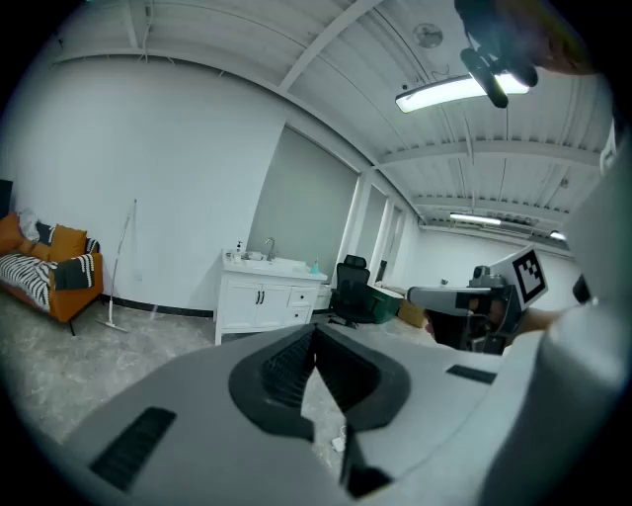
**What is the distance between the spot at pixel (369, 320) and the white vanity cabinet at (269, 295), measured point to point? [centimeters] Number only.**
112.3

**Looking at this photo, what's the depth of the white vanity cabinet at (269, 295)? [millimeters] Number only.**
1281

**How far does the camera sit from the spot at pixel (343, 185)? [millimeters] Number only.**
2353

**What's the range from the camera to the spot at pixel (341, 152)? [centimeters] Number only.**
202.4

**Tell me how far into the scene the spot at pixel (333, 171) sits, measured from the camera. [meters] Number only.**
2.185

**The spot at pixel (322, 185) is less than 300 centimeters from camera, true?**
Yes.

